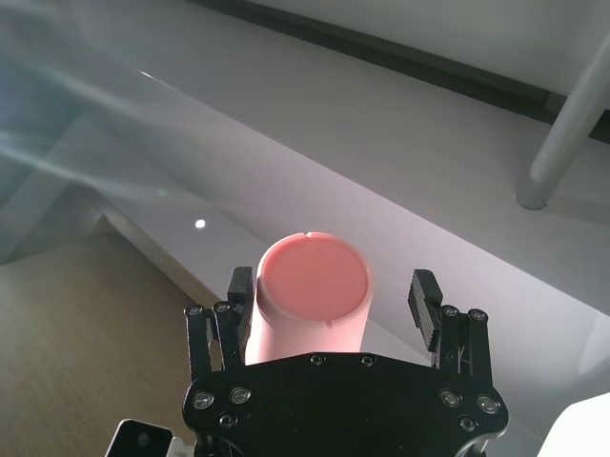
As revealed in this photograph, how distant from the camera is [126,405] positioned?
96.8 cm

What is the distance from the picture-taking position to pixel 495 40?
725 millimetres

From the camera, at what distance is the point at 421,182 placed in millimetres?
696

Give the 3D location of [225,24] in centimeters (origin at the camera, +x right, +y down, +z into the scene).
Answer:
(-26.3, -67.0, 119.8)

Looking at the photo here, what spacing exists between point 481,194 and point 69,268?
52.14 inches

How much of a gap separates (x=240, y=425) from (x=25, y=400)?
117.6cm

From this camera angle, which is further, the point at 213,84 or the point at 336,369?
the point at 213,84

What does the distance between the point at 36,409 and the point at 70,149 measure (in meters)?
1.249

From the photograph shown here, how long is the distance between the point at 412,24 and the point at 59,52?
1.341 metres

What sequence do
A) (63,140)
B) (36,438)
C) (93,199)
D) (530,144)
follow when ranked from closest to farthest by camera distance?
(530,144) < (36,438) < (93,199) < (63,140)

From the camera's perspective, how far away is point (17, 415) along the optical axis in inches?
36.70

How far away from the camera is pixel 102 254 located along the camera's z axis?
1.346 m

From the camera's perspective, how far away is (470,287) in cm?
67.4

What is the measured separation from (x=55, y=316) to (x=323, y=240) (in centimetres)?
128.3

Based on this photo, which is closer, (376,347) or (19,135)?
(376,347)

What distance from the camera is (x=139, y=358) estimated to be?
3.509 ft

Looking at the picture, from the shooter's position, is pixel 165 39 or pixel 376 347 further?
pixel 165 39

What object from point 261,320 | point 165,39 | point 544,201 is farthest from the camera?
point 165,39

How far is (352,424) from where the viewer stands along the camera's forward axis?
103mm

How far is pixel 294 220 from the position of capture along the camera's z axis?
3.299 feet

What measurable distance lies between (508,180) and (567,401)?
1.421 feet

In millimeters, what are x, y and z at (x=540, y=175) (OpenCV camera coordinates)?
(369, -90, 588)

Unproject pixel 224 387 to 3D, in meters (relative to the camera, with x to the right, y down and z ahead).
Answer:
(-0.025, 0.046, 0.112)
